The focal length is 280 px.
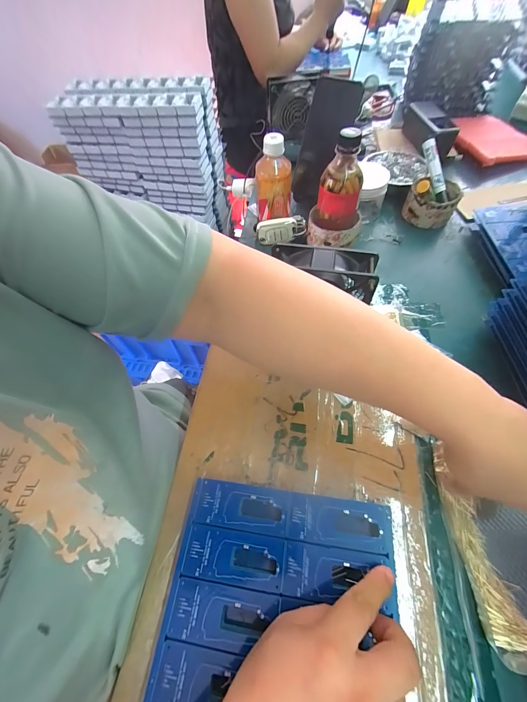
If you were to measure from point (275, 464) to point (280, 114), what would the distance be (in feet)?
2.359

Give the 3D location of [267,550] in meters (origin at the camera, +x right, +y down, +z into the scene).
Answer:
(0.004, 0.182, 0.260)

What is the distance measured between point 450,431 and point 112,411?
10.58 inches

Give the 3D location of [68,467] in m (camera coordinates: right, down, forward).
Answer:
(-0.146, 0.087, 0.213)

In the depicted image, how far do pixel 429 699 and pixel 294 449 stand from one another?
8.29 inches

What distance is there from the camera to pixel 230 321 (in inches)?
9.13

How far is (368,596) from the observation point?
8.29 inches

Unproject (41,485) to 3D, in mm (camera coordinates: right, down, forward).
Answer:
(-160, 97, 205)

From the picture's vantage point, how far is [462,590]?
0.830 ft

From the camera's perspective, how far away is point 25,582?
20.2cm

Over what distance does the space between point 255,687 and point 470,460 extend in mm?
204

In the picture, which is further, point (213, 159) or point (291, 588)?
point (213, 159)

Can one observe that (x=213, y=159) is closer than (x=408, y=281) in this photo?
No

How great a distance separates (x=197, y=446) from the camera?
331 mm

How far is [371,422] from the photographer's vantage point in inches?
13.04

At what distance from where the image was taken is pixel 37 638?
20.4 cm

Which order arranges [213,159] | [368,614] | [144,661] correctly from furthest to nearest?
1. [213,159]
2. [144,661]
3. [368,614]

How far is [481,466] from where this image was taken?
8.09 inches

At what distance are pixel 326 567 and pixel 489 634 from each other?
138mm

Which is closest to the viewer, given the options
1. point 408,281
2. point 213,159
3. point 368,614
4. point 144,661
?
point 368,614

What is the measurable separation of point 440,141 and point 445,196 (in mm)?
156

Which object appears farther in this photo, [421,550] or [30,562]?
[421,550]

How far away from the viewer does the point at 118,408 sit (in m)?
0.253
